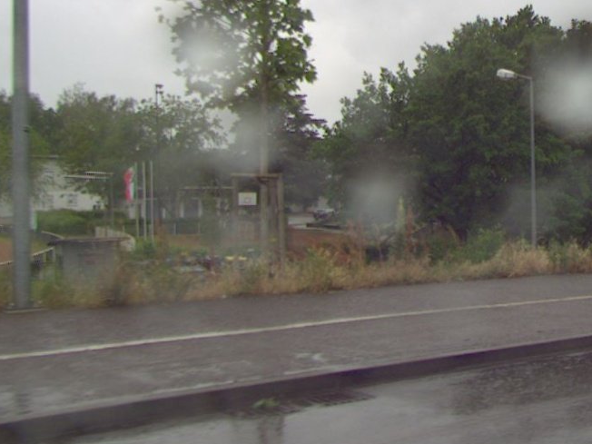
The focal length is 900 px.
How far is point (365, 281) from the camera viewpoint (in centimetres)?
1299

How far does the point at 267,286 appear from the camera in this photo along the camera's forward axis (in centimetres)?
1220

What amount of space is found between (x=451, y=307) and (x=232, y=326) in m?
2.76

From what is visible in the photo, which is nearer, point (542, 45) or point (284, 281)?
point (284, 281)

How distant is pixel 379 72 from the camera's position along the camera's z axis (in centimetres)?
4590

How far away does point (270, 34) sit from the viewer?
43.1 ft

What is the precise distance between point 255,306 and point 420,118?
41.7m

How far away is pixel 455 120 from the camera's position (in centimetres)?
4436

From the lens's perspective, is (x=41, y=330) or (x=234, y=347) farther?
(x=41, y=330)

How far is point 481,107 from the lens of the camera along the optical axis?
51776 millimetres

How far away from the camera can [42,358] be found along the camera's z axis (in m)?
8.06

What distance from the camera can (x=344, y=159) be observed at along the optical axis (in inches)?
1877

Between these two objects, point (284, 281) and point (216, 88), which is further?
point (216, 88)

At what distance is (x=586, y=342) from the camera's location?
917cm

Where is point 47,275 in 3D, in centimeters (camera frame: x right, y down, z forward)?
(-286, 60, 1120)

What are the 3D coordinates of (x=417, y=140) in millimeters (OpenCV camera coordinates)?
(6352, -4087, 46485)

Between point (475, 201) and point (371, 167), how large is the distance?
614cm

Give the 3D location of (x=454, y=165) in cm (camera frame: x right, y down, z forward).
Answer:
(809, -272, 4504)

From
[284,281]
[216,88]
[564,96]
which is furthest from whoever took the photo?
[564,96]

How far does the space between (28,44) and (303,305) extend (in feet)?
13.7

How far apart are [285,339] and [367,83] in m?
41.1

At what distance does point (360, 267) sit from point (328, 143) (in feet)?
115

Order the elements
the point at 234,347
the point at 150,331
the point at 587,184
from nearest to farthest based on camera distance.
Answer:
1. the point at 234,347
2. the point at 150,331
3. the point at 587,184
